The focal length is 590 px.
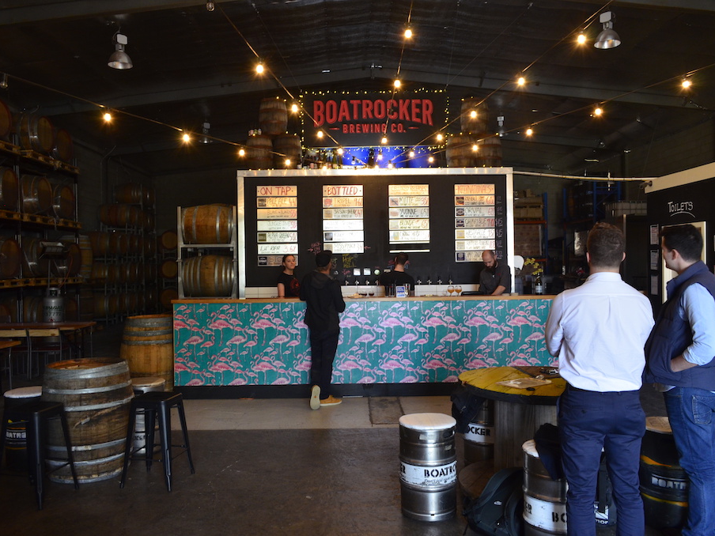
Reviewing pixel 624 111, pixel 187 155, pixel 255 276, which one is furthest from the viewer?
pixel 187 155

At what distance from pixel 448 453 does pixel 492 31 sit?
8.30m

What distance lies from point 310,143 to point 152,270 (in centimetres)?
869

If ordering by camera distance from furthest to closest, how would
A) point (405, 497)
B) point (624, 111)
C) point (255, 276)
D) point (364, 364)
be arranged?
1. point (624, 111)
2. point (255, 276)
3. point (364, 364)
4. point (405, 497)

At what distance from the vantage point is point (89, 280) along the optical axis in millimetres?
12411

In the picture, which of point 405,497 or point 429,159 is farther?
point 429,159

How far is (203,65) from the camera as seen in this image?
1052cm

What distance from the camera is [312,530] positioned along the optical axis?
11.2ft

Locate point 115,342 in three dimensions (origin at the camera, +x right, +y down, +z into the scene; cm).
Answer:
(-462, 142, 1102)

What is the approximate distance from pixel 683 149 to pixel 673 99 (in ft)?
5.94

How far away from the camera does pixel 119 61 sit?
6.96 metres

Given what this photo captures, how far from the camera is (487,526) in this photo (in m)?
3.27

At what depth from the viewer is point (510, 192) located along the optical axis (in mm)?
8834

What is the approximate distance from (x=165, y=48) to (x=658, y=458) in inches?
359

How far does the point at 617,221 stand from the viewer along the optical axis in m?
13.6

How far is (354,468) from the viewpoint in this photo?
4.42 metres

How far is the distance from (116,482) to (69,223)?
298 inches

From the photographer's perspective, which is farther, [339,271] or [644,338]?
[339,271]

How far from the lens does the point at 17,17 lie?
7390 mm

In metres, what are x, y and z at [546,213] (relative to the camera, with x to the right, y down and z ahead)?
(5.01, -1.44, 15.66)

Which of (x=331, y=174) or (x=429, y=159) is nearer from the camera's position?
(x=331, y=174)

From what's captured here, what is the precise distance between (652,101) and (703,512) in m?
10.5

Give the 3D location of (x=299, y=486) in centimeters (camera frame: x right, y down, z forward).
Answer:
(-41, 153, 408)
